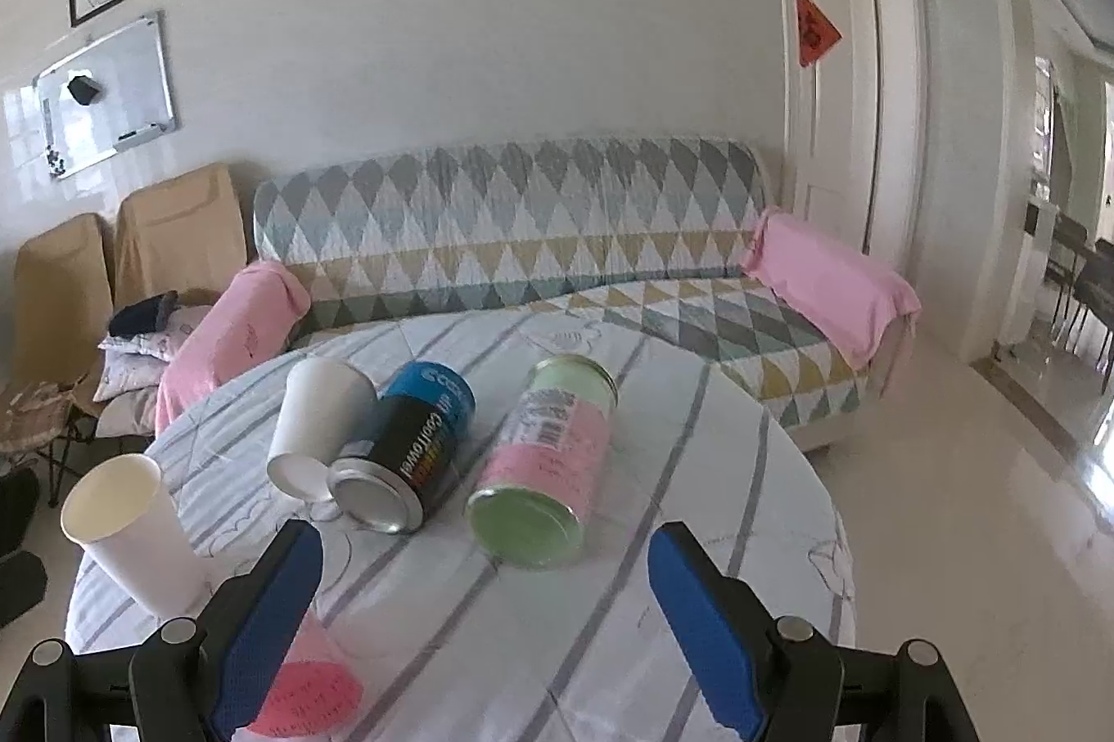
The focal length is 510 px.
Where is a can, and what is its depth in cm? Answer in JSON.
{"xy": [385, 478], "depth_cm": 27.2}
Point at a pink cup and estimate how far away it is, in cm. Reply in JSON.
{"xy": [312, 695], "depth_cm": 18.7}
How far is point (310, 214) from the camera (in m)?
1.26
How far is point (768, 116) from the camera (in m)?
1.37
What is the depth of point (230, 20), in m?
1.03
